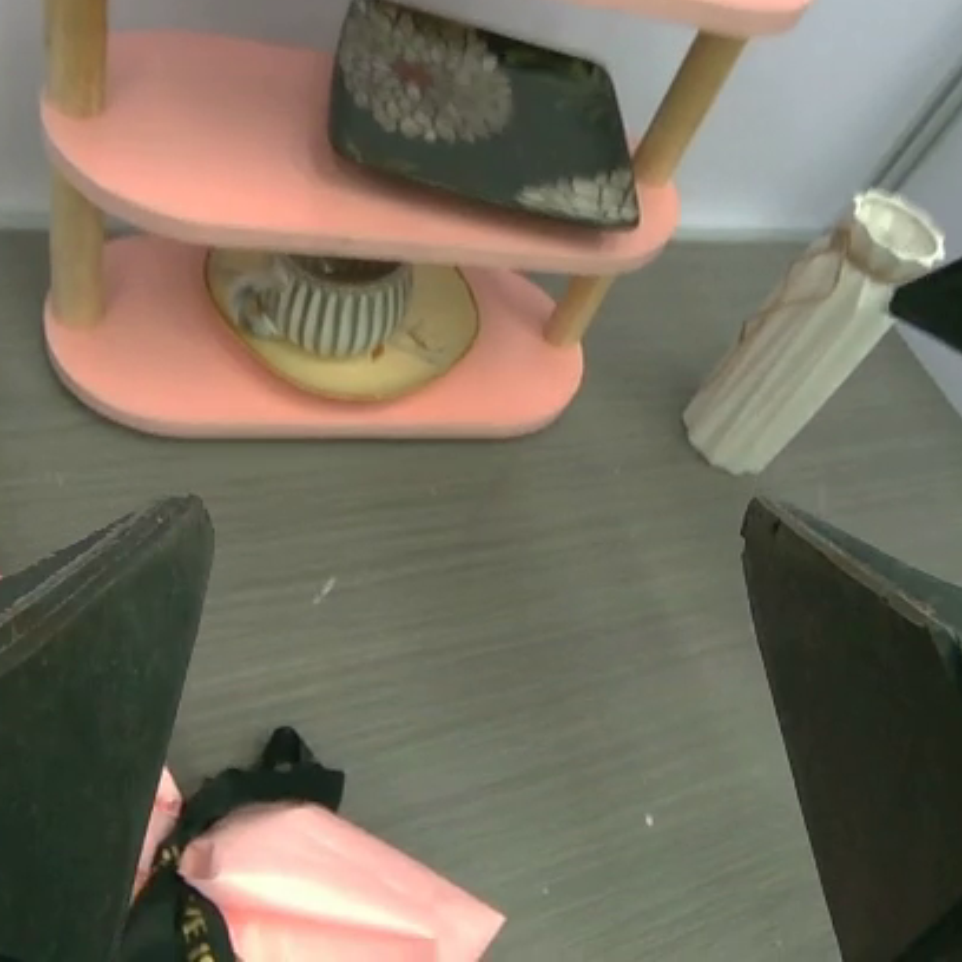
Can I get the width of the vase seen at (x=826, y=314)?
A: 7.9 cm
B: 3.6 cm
A: 7.9 cm
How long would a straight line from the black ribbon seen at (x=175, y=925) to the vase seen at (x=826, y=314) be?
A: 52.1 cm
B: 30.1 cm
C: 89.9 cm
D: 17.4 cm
A: 52.1 cm
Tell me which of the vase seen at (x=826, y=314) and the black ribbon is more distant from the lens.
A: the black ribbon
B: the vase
B: the vase
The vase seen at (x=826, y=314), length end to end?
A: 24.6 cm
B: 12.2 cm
A: 24.6 cm
